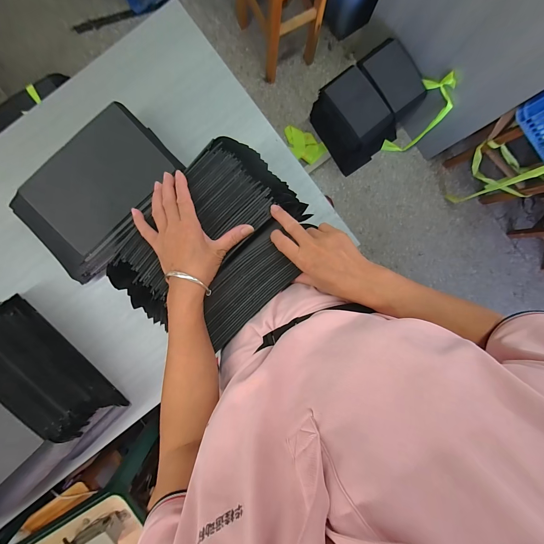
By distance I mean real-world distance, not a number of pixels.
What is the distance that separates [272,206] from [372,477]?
32.4 cm

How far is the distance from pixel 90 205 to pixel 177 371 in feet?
1.057

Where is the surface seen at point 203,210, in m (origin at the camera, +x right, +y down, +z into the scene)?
(-0.100, -0.089, 0.391)

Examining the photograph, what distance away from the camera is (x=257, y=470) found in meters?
0.199

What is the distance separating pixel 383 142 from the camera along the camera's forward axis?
4.061ft

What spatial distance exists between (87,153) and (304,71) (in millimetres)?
1154

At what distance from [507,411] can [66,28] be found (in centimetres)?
184.3

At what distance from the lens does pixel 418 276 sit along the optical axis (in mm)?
1298

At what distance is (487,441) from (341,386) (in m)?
0.093

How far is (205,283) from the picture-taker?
36.2 cm

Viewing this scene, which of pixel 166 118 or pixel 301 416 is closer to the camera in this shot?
pixel 301 416

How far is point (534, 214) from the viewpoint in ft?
4.193

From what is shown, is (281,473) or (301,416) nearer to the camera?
(281,473)

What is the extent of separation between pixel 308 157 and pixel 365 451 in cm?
126.8

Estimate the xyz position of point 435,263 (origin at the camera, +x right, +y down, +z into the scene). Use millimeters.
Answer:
(778, -40, 1288)

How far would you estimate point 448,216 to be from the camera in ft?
4.187

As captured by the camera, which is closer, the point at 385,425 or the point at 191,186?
the point at 385,425

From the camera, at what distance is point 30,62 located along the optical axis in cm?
119.3

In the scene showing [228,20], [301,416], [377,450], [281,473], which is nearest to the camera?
[377,450]

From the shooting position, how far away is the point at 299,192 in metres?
0.547

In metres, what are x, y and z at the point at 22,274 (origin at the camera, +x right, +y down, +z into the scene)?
(-0.499, 0.005, 0.540)

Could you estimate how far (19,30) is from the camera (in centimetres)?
116.0

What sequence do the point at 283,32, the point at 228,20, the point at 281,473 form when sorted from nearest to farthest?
the point at 281,473 → the point at 283,32 → the point at 228,20
